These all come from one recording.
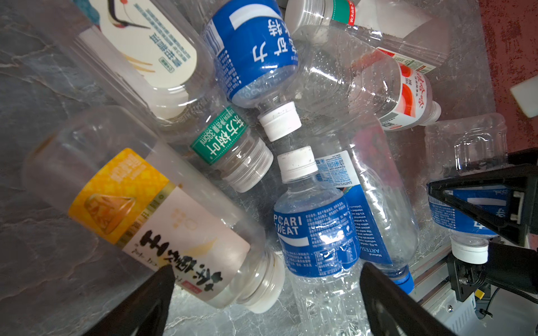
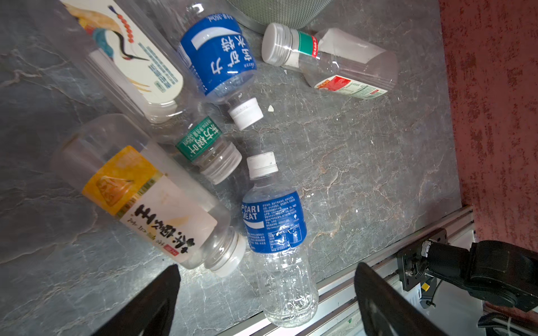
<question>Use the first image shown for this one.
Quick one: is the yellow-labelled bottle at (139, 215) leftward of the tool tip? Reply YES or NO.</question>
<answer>YES</answer>
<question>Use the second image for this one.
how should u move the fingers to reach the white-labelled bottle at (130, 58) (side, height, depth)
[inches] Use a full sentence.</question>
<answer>For the jaws to reach the white-labelled bottle at (130, 58), they need to travel 3.6 inches left, 3.6 inches up and 3.4 inches forward.</answer>
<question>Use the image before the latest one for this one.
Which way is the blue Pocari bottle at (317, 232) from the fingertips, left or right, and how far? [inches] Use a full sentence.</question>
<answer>Measured sideways from the fingers, the position of the blue Pocari bottle at (317, 232) is 1.5 inches right.</answer>
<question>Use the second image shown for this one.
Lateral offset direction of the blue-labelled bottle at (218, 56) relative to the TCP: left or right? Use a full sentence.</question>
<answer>To grasp the blue-labelled bottle at (218, 56), the jaws have to slide left.</answer>
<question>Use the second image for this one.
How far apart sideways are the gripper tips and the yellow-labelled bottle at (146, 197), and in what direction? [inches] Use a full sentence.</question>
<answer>The side offset from the fingertips to the yellow-labelled bottle at (146, 197) works out to 3.2 inches left.</answer>
